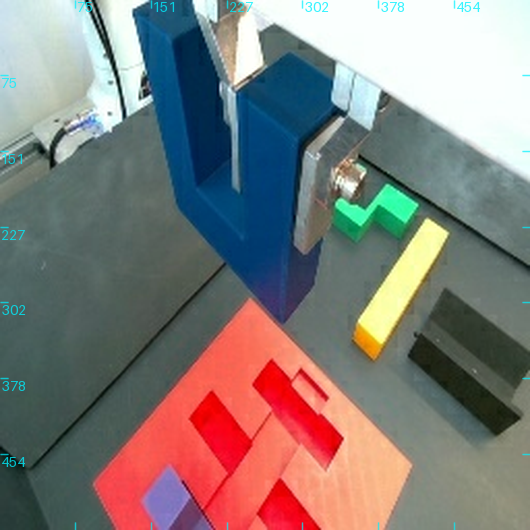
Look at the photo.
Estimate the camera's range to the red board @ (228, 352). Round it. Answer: 39 centimeters
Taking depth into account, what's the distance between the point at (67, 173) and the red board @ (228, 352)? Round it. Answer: 26 centimeters
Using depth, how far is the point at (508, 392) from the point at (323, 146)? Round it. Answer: 44 centimeters
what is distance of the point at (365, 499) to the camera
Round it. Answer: 31 centimeters
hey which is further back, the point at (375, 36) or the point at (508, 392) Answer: the point at (508, 392)
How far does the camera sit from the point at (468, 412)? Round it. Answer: 40 centimeters
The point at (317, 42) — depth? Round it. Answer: 8 centimeters
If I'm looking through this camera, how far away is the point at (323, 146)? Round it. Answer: 12 centimeters
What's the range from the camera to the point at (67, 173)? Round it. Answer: 40 centimeters
